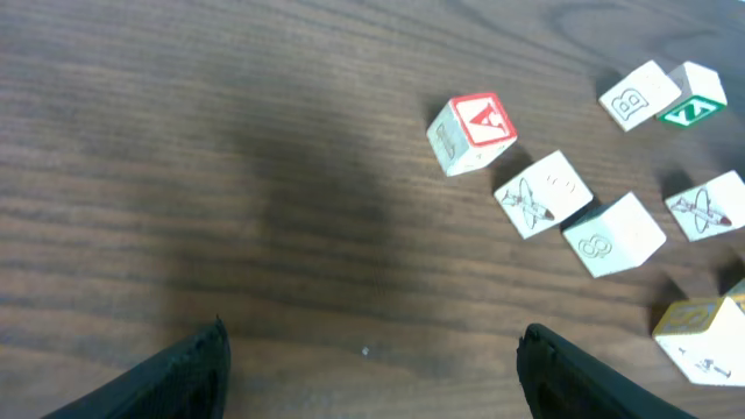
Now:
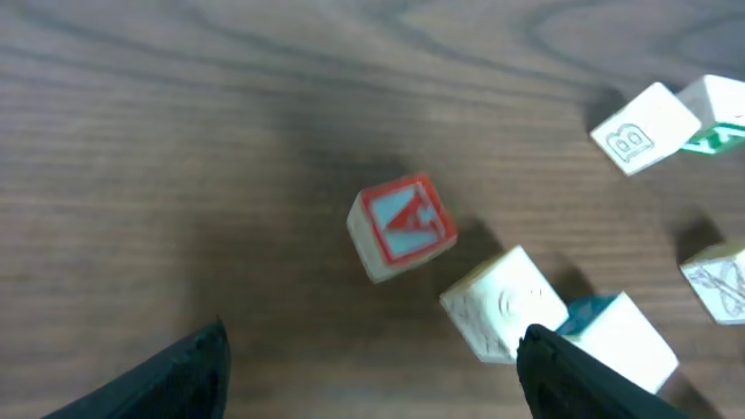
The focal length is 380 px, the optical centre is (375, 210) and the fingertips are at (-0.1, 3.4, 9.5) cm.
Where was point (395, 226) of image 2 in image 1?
[475, 122]
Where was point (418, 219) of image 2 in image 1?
[490, 121]
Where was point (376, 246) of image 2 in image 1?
[463, 133]
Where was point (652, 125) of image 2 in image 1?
[647, 90]
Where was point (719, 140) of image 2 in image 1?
[694, 112]
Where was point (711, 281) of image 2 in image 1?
[686, 206]
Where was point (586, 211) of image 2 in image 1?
[597, 152]
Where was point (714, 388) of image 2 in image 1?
[686, 284]
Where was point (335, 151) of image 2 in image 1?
[417, 84]
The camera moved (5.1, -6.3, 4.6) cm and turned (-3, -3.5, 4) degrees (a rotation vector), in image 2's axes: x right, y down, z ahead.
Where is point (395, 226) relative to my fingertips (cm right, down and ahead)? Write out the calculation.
Match in image 1: (475, 122)
Lens distortion: small
Corrected for the turn = (475, 122) rotated by (3, 3.5, -4) degrees = (495, 91)
Parallax in y = 91 - 226 = -135 px
Pixels from centre = 91 - 210 = -119 px
Depth = (focal length * move down - pixels from centre * move ahead) / parallax = (380 * (-6.3) - (-119) * 4.6) / (-135) = (-2394 - (-547.4)) / (-135) = -1846.6 / (-135) = 13.7 cm
Right of the camera = (x - centre x) * depth / focal length = (395 - 375) * 13.7 / 380 = 0.7 cm
Down from the camera = (y - centre y) * depth / focal length = (226 - 210) * 13.7 / 380 = 0.6 cm
Offset = (right, down, depth) - fingertips = (0.7, 0.6, 13.7) - (-0.1, 3.4, 9.5) = (0.8, -2.8, 4.2) cm
Between the fingers? no
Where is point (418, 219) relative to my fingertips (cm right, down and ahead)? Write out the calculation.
Match in image 1: (490, 121)
Lens distortion: small
Corrected for the turn = (490, 121) rotated by (3, 3.5, -4) degrees = (510, 89)
Parallax in y = 89 - 219 = -130 px
Pixels from centre = 89 - 210 = -121 px
Depth = (focal length * move down - pixels from centre * move ahead) / parallax = (380 * (-6.3) - (-121) * 4.6) / (-130) = (-2394 - (-556.6)) / (-130) = -1837.4 / (-130) = 14.1 cm
Right of the camera = (x - centre x) * depth / focal length = (418 - 375) * 14.1 / 380 = 1.6 cm
Down from the camera = (y - centre y) * depth / focal length = (219 - 210) * 14.1 / 380 = 0.3 cm
Offset = (right, down, depth) - fingertips = (1.6, 0.3, 14.1) - (-0.1, 3.4, 9.5) = (1.7, -3.1, 4.6) cm
Between the fingers? no
